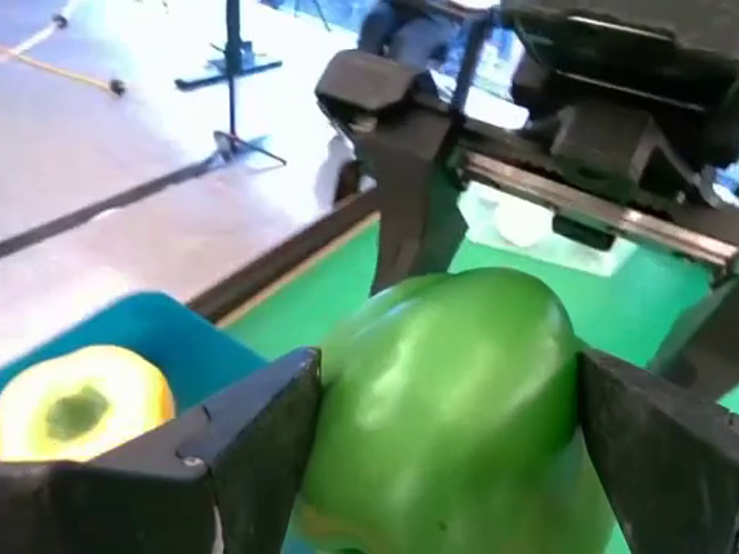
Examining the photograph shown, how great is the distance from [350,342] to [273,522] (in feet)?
0.124

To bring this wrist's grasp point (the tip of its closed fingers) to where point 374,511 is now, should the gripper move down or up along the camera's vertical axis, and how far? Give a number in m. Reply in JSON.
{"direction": "down", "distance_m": 0.020}

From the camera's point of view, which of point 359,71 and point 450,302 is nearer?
point 450,302

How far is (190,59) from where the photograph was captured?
2832mm

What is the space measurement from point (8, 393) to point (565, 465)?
24.3 centimetres

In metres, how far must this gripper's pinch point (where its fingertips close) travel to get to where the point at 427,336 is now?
0.017

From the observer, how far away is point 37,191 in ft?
5.750

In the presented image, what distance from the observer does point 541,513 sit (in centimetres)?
9.3

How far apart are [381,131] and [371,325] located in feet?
0.221

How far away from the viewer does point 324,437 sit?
9.3 centimetres

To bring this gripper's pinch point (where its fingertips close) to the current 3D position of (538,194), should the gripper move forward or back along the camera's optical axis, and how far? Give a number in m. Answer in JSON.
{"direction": "forward", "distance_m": 0.038}

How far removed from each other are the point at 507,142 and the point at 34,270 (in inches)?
65.58

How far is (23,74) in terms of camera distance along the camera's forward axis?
7.711ft

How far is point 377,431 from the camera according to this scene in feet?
0.288

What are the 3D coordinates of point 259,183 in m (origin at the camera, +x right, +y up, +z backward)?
(-0.436, 0.373, -2.038)

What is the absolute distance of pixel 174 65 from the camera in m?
2.741

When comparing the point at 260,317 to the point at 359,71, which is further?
the point at 260,317

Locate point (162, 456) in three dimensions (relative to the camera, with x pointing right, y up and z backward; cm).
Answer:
(-2.5, -2.2, -6.2)

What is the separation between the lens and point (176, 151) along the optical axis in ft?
6.890

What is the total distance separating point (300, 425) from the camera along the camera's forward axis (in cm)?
8.8

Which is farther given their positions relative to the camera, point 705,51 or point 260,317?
point 260,317

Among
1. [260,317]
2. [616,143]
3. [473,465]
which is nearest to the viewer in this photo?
[473,465]

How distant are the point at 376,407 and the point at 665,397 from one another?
4.8 cm

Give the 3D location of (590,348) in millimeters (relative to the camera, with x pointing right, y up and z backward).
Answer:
(46, -15, -101)

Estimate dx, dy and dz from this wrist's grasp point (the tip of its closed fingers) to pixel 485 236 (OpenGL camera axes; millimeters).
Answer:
(105, 63, -411)

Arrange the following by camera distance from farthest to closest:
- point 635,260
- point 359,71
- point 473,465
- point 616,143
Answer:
point 635,260, point 359,71, point 616,143, point 473,465

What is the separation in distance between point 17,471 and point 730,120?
14.4 centimetres
